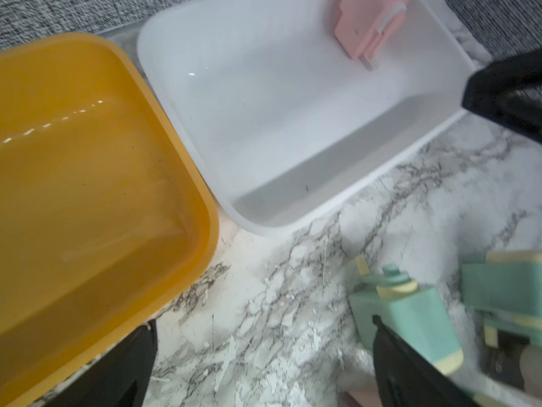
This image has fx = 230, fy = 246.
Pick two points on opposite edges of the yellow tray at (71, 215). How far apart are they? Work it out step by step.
Actual span ≈ 25.9 cm
Edge pixels: (72, 34), (72, 372)
Span in pixels = 372 − 34 = 338 px
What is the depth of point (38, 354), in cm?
20.3
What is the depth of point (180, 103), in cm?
26.8
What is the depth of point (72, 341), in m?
0.208
